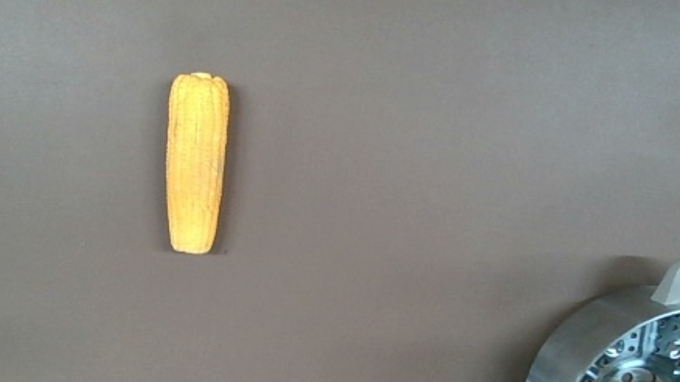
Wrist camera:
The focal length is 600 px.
the corn length estimate: 6 inches
the corn distance from viewpoint: 20 inches
the corn real width: 2 inches
